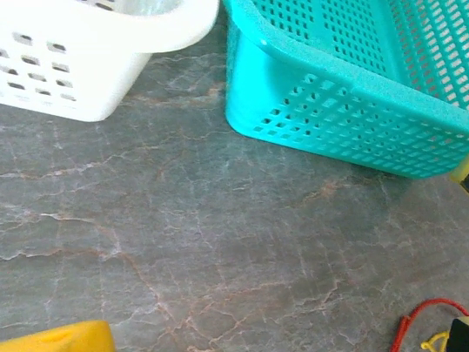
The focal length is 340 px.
Q1. Name the horizontal direction in the image that the white basket at (72, 56) should be moved to align with the gripper.
A1. right

Q2. Moving the white basket at (72, 56) horizontally to reach the teal basket at (393, 86): right or left?
A2. right

Q3. Would the gripper's fingertips be past the teal basket at (393, 86) after a 0.2m push forward?
A3. yes

